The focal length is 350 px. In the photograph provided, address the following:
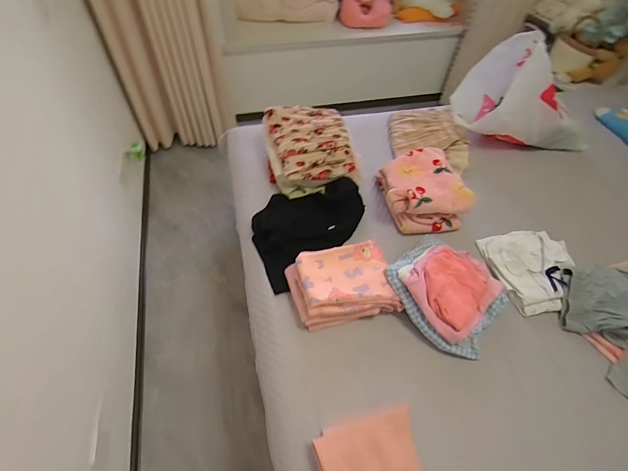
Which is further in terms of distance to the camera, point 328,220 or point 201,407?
point 201,407

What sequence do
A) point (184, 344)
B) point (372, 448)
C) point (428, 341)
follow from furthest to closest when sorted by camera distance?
point (184, 344)
point (428, 341)
point (372, 448)

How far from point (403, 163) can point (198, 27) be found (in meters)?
1.21

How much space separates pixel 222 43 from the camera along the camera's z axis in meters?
1.83

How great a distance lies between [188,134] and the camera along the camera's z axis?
2.01 m

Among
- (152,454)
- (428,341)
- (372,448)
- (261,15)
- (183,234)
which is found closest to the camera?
(372,448)

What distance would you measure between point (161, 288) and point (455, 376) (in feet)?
3.94

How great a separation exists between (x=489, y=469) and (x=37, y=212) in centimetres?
140.0

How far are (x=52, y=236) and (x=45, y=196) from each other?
5.13 inches

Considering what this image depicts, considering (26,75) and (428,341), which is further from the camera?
(26,75)

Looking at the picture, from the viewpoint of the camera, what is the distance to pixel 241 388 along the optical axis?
4.204 feet

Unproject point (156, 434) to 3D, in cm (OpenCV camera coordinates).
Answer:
(-53.9, 68.2, 119.6)

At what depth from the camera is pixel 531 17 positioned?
1.87 metres

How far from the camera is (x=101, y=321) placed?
1151 millimetres

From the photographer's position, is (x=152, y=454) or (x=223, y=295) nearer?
(x=152, y=454)

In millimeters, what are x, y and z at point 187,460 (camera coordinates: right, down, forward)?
(-423, 750, 1165)

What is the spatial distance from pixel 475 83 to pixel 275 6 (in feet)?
4.37

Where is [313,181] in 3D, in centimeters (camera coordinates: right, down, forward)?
(-0.1, -17.7, 113.3)

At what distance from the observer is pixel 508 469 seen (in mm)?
775

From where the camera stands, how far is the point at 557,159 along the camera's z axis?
4.850 feet

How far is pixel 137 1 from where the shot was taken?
1504 millimetres

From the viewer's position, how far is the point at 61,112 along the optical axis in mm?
1159

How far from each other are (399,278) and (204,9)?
1609 mm
